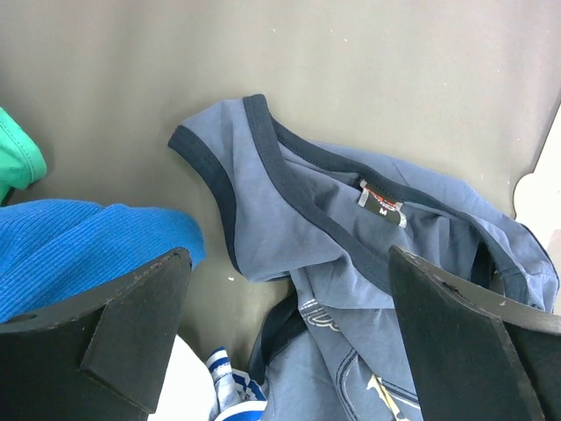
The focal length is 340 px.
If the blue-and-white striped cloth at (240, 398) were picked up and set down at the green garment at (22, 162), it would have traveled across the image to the left.
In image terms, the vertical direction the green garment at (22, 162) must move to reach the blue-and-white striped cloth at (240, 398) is down.
